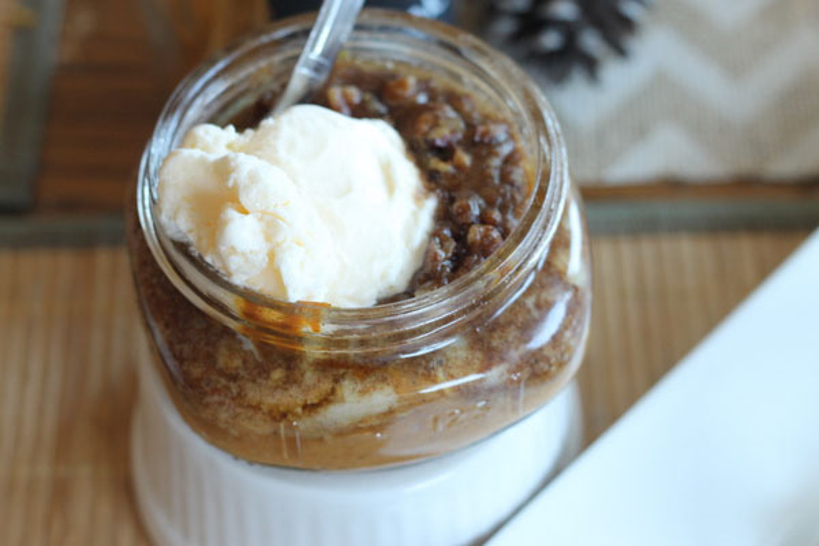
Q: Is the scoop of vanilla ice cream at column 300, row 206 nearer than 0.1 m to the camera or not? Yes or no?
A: No.
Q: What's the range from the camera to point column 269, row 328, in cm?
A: Around 30.7 cm.
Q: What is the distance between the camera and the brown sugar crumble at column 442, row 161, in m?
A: Around 0.332 m.
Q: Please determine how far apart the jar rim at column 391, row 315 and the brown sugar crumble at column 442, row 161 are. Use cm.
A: Around 4.5 cm.
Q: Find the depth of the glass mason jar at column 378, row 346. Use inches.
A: Around 12.1 in.
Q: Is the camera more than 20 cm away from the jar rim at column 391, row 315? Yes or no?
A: Yes.
